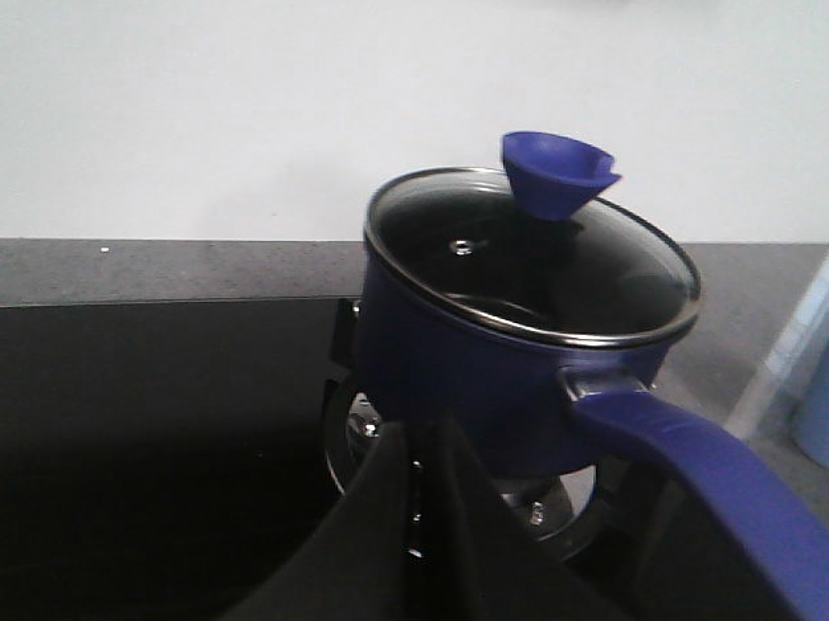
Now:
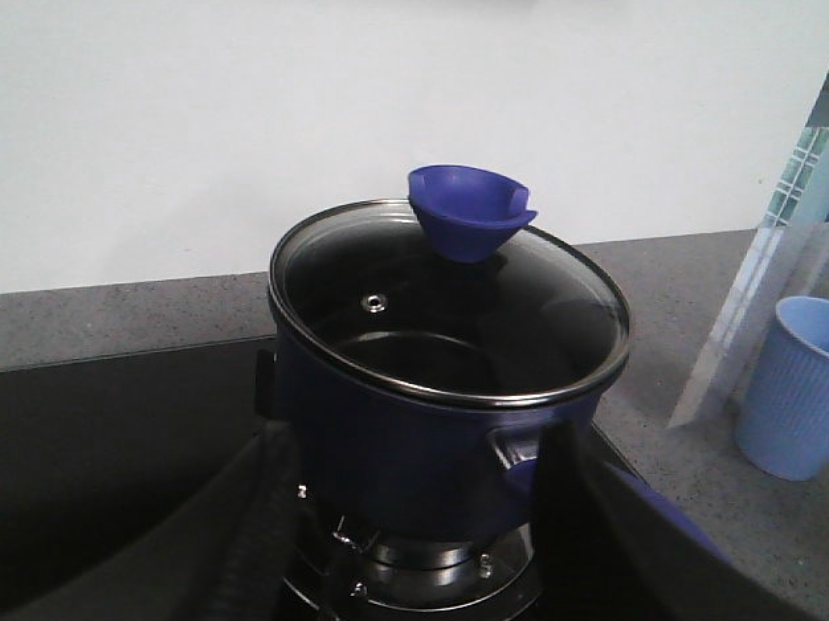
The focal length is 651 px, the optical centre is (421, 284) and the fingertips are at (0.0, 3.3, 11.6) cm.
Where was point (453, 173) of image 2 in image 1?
[543, 139]
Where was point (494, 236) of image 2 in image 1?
[578, 192]
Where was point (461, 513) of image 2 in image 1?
[525, 446]
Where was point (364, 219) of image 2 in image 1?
[453, 184]
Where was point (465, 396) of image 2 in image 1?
[539, 331]
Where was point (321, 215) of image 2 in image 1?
[413, 175]
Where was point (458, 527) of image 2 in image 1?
[523, 458]
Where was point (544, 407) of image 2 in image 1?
[612, 350]
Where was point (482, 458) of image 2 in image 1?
[550, 393]
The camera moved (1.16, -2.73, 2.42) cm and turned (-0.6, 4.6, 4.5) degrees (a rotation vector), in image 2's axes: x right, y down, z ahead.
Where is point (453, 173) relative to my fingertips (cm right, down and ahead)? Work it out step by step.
In image 1: (543, 139)
Lens distortion: small
Corrected for the turn = (543, 139) rotated by (0.6, -4.6, -4.5) degrees = (478, 126)
Parallax in y = 126 - 173 = -47 px
Pixels from centre = 126 - 284 = -158 px
Depth = (focal length * move down - pixels from centre * move ahead) / parallax = (651 * (-2.73) - (-158) * 2.42) / (-47) = (-1777.23 - (-382.36)) / (-47) = -1394.87 / (-47) = 29.7 cm
Right of the camera = (x - centre x) * depth / focal length = (453 - 421) * 29.7 / 651 = 1.5 cm
Down from the camera = (y - centre y) * depth / focal length = (173 - 284) * 29.7 / 651 = -5.1 cm
From the fingertips = (right, down, depth) - fingertips = (1.5, -5.1, 29.7) - (0.0, 3.3, 11.6) = (1.5, -8.4, 18.1) cm
Would the fingertips close on that exact spot? no
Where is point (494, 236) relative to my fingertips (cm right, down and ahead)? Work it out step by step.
In image 1: (578, 192)
Lens distortion: small
Corrected for the turn = (578, 192) rotated by (0.6, -4.6, -4.5) degrees = (516, 177)
Parallax in y = 177 - 236 = -59 px
Pixels from centre = 177 - 284 = -107 px
Depth = (focal length * move down - pixels from centre * move ahead) / parallax = (651 * (-2.73) - (-107) * 2.42) / (-59) = (-1777.23 - (-258.94)) / (-59) = -1518.29 / (-59) = 25.7 cm
Right of the camera = (x - centre x) * depth / focal length = (494 - 421) * 25.7 / 651 = 2.9 cm
Down from the camera = (y - centre y) * depth / focal length = (236 - 284) * 25.7 / 651 = -1.9 cm
From the fingertips = (right, down, depth) - fingertips = (2.9, -1.9, 25.7) - (0.0, 3.3, 11.6) = (2.9, -5.2, 14.1) cm
Would the fingertips close on that exact spot? no
